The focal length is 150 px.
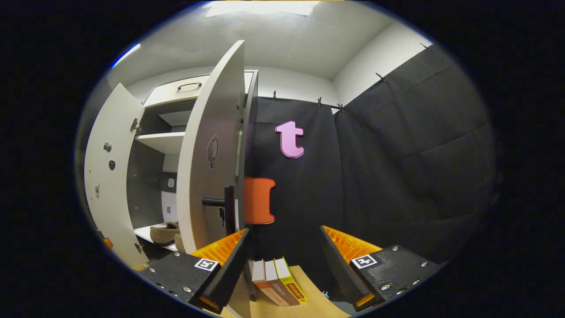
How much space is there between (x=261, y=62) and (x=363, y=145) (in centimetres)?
193.8

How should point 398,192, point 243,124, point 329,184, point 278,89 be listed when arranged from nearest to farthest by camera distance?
point 243,124, point 398,192, point 329,184, point 278,89

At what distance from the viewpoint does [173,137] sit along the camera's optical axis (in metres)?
0.372

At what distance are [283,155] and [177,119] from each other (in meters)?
0.652

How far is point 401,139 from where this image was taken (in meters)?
0.514

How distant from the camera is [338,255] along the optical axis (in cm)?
7.8

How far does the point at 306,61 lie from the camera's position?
150.7cm

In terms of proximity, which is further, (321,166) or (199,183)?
(321,166)

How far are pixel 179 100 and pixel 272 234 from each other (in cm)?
88.2

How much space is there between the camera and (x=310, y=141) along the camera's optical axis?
35.78 inches

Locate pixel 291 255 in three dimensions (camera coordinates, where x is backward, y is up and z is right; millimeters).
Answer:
(-696, -652, 49)

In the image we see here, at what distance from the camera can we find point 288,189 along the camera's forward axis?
80.2 cm

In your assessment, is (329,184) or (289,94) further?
(289,94)

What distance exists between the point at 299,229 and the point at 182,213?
780 millimetres

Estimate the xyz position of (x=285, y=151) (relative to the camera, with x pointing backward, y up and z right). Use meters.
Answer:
(-0.850, 0.074, 0.013)

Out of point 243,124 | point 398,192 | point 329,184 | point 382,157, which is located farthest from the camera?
point 329,184

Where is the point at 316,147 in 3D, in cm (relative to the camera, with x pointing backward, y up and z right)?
(-90.0, 11.0, 21.7)

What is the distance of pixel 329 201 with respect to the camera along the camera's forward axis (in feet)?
2.645

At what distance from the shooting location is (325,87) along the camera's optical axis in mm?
1740

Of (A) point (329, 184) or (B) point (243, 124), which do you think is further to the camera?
(A) point (329, 184)

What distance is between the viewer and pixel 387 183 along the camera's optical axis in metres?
0.583

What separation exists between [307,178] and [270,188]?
0.233m

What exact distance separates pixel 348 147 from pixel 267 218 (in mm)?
741
